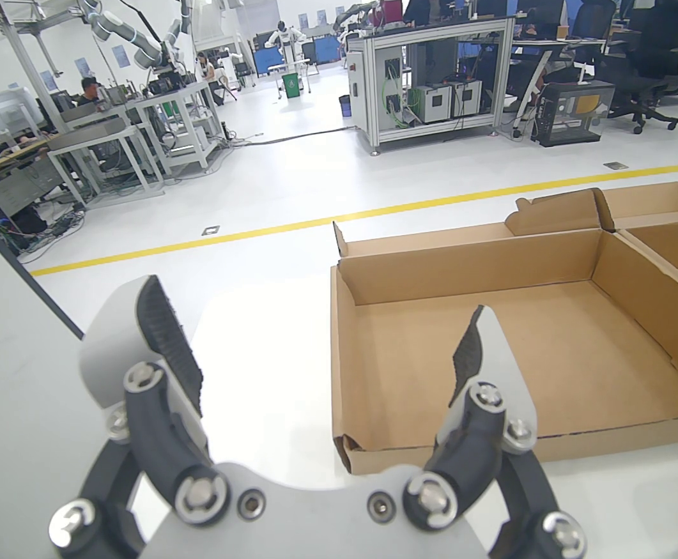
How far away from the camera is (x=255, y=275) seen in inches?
69.86

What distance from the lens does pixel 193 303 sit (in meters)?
1.65

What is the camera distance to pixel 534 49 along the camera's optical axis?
283.0 cm

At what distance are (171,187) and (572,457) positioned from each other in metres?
3.67

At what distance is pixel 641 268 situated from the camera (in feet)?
1.02

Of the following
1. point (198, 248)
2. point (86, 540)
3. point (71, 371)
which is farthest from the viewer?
point (198, 248)

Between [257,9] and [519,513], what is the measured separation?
7.33 meters

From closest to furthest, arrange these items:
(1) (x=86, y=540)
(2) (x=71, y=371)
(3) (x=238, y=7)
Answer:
(1) (x=86, y=540)
(2) (x=71, y=371)
(3) (x=238, y=7)

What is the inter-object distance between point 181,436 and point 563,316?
1.299ft

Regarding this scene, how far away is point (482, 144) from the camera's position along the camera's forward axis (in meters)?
2.83

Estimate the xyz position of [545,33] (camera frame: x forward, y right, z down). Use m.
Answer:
(2.571, 1.736, -2.066)

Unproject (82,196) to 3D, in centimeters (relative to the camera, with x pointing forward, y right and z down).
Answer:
(325.3, -296.3, -97.4)

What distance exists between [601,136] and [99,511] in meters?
3.78

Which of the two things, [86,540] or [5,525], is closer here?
[86,540]

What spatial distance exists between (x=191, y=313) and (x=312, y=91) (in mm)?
5313

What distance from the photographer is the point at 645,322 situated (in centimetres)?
31.1

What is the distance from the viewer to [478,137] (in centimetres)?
297.2

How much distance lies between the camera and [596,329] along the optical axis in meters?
0.32

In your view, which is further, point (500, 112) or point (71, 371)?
point (500, 112)

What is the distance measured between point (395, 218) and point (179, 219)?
1794 millimetres

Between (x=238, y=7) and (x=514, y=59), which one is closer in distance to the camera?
(x=514, y=59)

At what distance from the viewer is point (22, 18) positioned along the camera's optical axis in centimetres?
256.6

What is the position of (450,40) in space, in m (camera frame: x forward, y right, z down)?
(2.895, 1.044, -2.228)
